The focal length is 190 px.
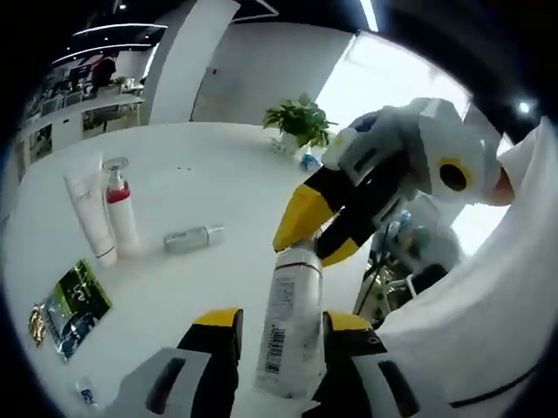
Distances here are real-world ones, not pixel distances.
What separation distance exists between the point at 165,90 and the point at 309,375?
2846 millimetres

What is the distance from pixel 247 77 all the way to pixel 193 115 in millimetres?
1331

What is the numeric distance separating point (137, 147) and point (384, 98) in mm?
2423

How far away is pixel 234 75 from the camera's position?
2.146 metres

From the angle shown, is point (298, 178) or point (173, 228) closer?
point (173, 228)

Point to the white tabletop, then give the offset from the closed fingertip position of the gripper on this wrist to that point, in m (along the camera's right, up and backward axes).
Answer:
(200,188), offset (-0.222, 0.151, -0.325)

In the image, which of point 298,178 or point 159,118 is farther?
point 159,118

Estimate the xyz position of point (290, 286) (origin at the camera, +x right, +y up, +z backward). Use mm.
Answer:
(3, -36, -107)

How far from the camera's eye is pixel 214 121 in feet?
8.643

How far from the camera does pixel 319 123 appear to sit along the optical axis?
86.6 cm

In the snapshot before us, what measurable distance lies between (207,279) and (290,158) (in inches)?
32.90

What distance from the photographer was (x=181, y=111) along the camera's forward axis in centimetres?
200.4

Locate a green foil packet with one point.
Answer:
(71, 300)

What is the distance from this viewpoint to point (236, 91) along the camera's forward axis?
2.260m

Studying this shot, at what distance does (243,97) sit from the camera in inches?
89.41

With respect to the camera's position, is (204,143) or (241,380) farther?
(204,143)

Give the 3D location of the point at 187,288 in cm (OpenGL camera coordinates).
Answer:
(-15.4, -9.8, -24.9)

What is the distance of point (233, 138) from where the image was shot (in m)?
0.862

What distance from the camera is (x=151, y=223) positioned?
301 mm

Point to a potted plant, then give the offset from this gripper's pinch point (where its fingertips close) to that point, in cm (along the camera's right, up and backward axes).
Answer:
(299, 123), offset (7.7, 58.2, -71.8)
